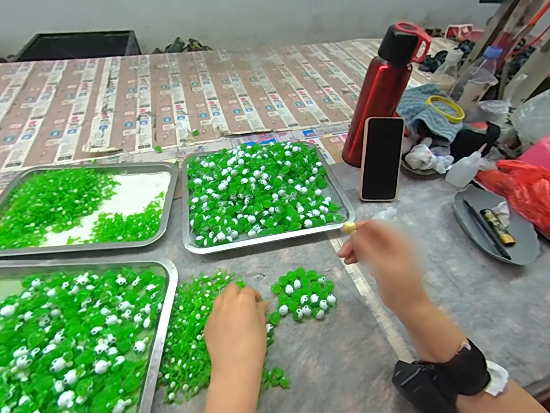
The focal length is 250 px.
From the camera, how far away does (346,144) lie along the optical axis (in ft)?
1.93

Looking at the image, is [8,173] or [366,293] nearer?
[366,293]

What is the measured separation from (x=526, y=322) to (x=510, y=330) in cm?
3.6

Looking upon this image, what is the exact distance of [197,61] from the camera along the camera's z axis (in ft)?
2.97

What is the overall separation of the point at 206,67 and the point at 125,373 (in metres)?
0.91

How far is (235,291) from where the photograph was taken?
12.62 inches

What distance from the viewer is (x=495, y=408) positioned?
27.4 cm

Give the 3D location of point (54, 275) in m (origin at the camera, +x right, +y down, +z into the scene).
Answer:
(-0.332, 0.104, 0.375)

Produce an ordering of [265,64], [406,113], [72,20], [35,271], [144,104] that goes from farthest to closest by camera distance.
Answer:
[72,20]
[265,64]
[144,104]
[406,113]
[35,271]

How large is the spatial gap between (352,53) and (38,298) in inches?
46.14

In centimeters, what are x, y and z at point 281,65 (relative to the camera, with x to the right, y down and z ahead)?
(2.3, -52.4, 92.4)

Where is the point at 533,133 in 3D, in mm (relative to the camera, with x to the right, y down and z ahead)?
(543, -154, 523)

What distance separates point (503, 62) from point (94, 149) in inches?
40.16

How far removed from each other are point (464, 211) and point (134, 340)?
1.968 ft

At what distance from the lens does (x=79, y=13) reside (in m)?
1.61

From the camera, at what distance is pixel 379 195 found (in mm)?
512

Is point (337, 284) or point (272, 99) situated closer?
point (337, 284)

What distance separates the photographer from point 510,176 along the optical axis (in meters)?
0.48

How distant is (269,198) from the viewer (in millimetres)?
457

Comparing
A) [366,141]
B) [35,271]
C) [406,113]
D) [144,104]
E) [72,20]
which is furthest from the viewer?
[72,20]

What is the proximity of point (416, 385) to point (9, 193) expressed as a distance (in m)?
0.72

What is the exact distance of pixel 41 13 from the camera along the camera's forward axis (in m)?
1.56
